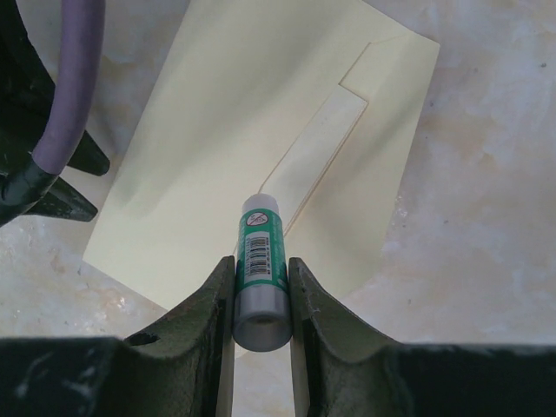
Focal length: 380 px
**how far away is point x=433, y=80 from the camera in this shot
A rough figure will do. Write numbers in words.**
Nineteen centimetres

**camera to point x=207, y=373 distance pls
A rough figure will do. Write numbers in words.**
Seven centimetres

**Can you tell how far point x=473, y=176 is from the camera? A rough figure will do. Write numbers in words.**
Twenty-one centimetres

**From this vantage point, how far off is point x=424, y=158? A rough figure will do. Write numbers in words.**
Twenty-one centimetres

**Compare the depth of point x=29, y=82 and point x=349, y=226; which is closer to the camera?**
Point x=29, y=82

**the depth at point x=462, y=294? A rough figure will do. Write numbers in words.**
Twenty-two centimetres

